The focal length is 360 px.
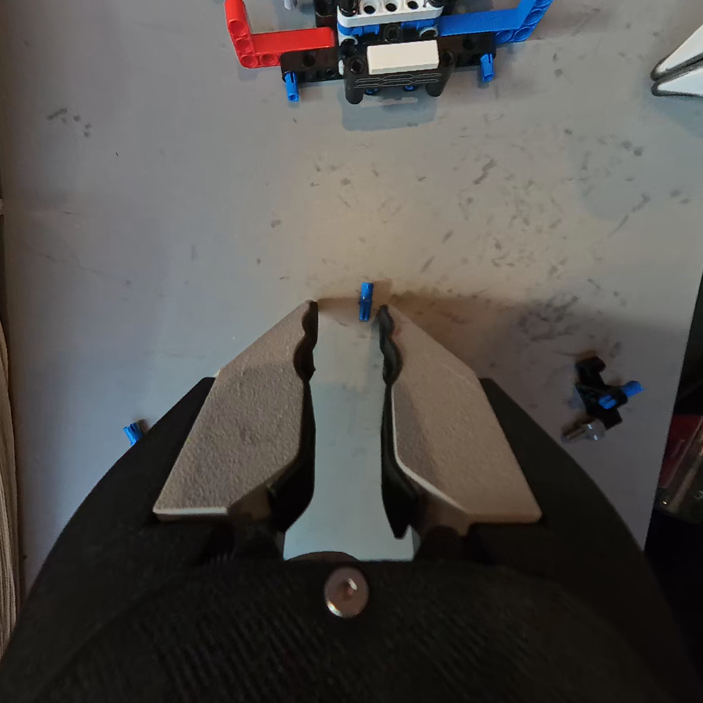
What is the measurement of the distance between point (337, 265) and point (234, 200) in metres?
0.051

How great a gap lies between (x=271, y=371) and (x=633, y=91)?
193mm

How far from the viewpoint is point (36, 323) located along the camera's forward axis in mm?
151

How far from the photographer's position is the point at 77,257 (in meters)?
0.149

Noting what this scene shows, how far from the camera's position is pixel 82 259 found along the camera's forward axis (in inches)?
5.87

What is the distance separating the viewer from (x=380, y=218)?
0.502ft

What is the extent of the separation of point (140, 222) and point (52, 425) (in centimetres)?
9.5

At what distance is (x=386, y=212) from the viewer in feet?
0.501

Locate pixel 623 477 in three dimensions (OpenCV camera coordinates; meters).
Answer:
(0.124, 0.057, 0.167)

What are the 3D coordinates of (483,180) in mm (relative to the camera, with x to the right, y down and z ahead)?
(57, -74, 153)

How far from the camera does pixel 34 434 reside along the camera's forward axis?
0.154 meters

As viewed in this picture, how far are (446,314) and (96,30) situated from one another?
0.185 metres

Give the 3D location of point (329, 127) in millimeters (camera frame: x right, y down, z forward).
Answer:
(-9, -95, 149)

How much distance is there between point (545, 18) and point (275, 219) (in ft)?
0.466

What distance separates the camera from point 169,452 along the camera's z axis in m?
0.075

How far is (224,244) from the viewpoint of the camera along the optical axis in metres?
0.151

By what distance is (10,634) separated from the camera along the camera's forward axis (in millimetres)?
153

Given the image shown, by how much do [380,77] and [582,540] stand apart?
0.484ft
